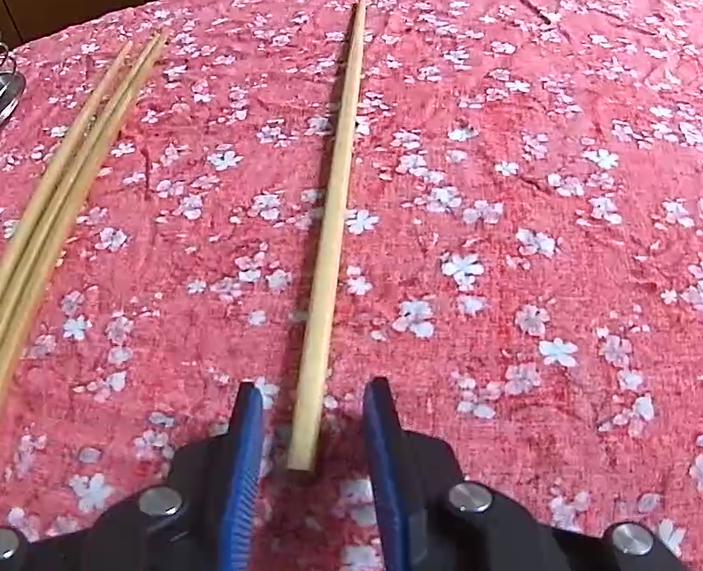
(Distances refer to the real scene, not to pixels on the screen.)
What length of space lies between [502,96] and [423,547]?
187mm

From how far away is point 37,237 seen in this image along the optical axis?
0.177 meters

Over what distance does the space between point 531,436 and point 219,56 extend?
234 millimetres

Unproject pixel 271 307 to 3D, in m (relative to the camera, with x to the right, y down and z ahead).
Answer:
(-0.023, 0.006, 0.153)

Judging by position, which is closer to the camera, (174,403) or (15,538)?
(15,538)

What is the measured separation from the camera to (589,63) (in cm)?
22.6

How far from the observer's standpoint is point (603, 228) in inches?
6.26

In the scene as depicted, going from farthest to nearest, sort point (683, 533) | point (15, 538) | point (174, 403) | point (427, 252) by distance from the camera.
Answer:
point (427, 252) > point (174, 403) > point (683, 533) > point (15, 538)

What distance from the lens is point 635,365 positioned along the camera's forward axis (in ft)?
0.423

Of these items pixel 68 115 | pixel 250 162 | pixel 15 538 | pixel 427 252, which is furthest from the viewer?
pixel 68 115

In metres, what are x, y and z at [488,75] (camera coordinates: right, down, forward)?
(0.062, -0.093, 0.223)

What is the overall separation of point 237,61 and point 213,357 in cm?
17.2

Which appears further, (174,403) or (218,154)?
(218,154)

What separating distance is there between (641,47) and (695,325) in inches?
6.98

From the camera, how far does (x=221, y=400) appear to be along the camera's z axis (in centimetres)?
13.6

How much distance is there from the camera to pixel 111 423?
0.133m

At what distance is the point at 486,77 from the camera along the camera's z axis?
8.69 inches

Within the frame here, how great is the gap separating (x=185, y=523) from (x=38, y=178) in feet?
0.645

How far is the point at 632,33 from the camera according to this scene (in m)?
0.245

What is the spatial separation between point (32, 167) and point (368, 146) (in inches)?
6.16

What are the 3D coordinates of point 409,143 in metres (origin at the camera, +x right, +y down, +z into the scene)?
(0.022, -0.052, 0.194)

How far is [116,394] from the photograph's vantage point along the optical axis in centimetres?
13.9
